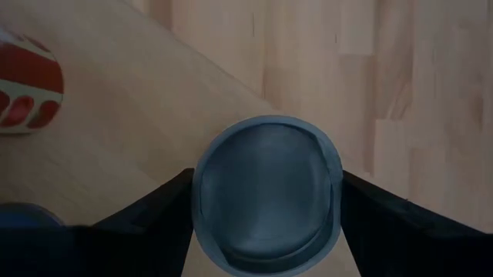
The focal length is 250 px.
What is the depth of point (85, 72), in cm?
14.7
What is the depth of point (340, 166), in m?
0.10
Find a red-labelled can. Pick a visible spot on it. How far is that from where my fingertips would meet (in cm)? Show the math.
Where the fingertips would meet: at (271, 184), depth ≈ 11.0 cm
Red-labelled can: at (31, 79), depth ≈ 12.4 cm
Forward = object depth - fingertip depth = 12.4 - 11.0 = 1.4 cm
Right of the fingertips ≈ -11.9 cm
Down from the fingertips ≈ -5.0 cm
Distance = sqrt(forward^2 + right^2 + down^2) = sqrt(1.4^2 + (-11.9)^2 + (-5.0)^2) = 13.0 cm
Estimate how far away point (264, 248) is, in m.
0.10
